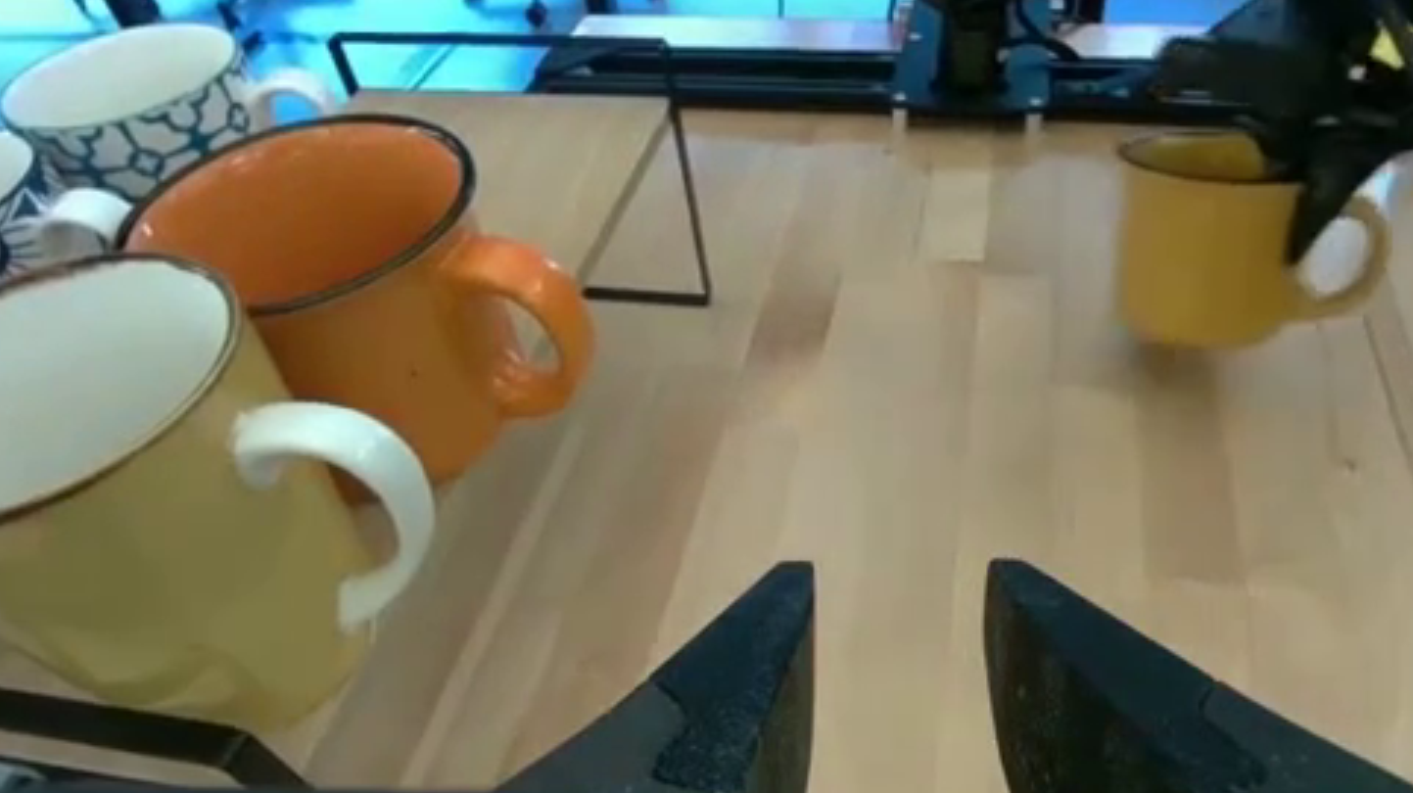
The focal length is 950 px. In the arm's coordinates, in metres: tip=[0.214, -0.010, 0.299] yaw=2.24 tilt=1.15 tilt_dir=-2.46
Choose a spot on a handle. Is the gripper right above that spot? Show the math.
Handle: pixel (292, 430)
Where the gripper would land: below the image
Gap right in the image ~ -0.134 m
Gap up in the image ~ 0.096 m
Image right, in the arm's axes = (cos(yaw), sin(yaw)) = (cos(2.24), sin(2.24)) = (-0.620, 0.784)
Image up, in the arm's axes = (-sin(yaw), cos(yaw)) = (-0.784, -0.620)
Move = gap right * image right + gap up * image up = -0.134 * (-0.620, 0.784) + 0.096 * (-0.784, -0.620) = (0.008, -0.165) m
Target = tip + move = (0.214, -0.010) + (0.008, -0.165) = (0.222, -0.175) m
Length of the move = sqrt(0.008**2 + (-0.165)**2) = 0.165 m
Lined up (within 0.02 m)? 0.165 >= 0.02, so no
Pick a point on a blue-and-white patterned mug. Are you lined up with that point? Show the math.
Blue-and-white patterned mug: pixel (142, 98)
Where the gripper would land: below the image
Gap right in the image ~ -0.254 m
Gap up in the image ~ 0.265 m
Image right, in the arm's axes = (cos(yaw), sin(yaw)) = (cos(2.24), sin(2.24)) = (-0.620, 0.784)
Image up, in the arm's axes = (-sin(yaw), cos(yaw)) = (-0.784, -0.620)
Move = gap right * image right + gap up * image up = -0.254 * (-0.620, 0.784) + 0.265 * (-0.784, -0.620) = (-0.050, -0.363) m
Target = tip + move = (0.214, -0.010) + (-0.050, -0.363) = (0.164, -0.373) m
Length of the move = sqrt((-0.050)**2 + (-0.363)**2) = 0.366 m
Lined up (within 0.02 m)? 0.366 >= 0.02, so no
